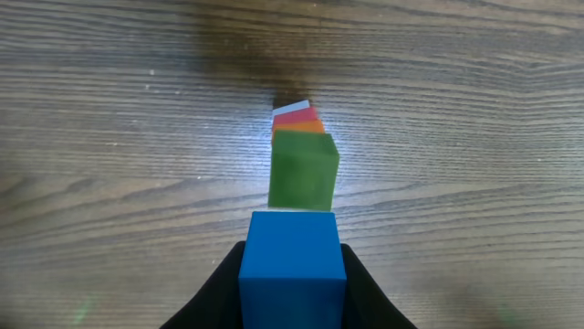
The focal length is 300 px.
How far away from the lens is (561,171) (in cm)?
23.1

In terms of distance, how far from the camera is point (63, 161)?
8.75 inches

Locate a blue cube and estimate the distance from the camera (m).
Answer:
(292, 239), 0.080 m

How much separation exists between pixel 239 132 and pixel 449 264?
0.715 ft

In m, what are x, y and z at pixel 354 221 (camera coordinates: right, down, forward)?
(0.053, 0.044, 0.247)

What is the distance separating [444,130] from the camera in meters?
0.216

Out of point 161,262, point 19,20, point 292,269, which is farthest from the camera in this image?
point 161,262

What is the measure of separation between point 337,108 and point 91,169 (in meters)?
0.189

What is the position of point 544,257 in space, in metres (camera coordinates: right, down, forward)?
(0.227, 0.080, 0.265)

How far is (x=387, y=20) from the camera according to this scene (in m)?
0.187

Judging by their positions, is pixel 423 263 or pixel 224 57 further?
pixel 423 263

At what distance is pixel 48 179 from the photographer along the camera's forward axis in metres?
0.228

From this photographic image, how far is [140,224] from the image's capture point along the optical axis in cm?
24.6

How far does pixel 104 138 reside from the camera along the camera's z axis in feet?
0.706

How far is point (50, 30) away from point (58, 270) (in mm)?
203

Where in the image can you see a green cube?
(303, 172)

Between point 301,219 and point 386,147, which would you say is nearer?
point 301,219

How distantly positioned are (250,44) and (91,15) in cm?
9.9

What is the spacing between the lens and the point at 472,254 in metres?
0.263
